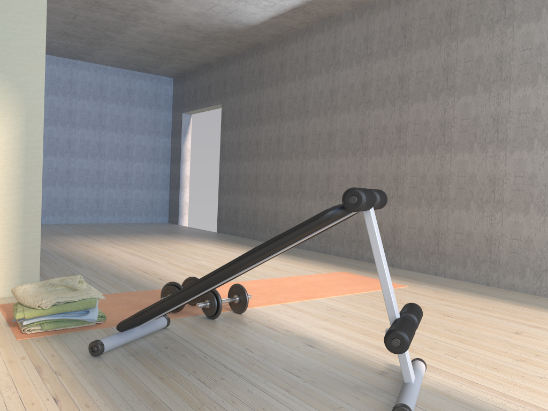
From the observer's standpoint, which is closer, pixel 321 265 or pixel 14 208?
pixel 14 208

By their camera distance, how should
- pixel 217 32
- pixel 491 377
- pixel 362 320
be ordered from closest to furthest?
pixel 491 377
pixel 362 320
pixel 217 32

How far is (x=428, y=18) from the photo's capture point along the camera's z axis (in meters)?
4.46

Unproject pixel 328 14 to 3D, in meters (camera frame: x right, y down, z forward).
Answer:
(0.62, -2.20, 5.45)

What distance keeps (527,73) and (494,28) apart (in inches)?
20.3

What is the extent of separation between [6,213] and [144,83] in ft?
20.7

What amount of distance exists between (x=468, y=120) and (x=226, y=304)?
2.68 metres

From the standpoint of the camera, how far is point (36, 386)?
1677mm

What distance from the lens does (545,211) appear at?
3603 millimetres

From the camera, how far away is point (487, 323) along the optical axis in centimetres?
278

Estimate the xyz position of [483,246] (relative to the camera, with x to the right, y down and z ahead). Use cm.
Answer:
(176, 35, 400)

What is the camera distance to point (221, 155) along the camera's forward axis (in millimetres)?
7554

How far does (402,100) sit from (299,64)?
176cm

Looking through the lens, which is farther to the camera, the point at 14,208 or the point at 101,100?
the point at 101,100

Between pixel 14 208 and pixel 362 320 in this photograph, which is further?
pixel 14 208

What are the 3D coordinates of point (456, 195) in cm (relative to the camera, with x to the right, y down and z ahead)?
(162, -9, 421)

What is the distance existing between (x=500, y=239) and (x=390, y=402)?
267 cm

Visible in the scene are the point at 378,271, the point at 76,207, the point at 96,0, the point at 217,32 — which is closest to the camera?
the point at 378,271

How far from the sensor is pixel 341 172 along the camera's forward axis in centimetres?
537

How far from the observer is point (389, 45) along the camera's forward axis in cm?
484

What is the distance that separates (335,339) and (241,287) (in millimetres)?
649

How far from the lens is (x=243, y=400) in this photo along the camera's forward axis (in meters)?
1.63

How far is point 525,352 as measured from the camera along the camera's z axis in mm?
2280
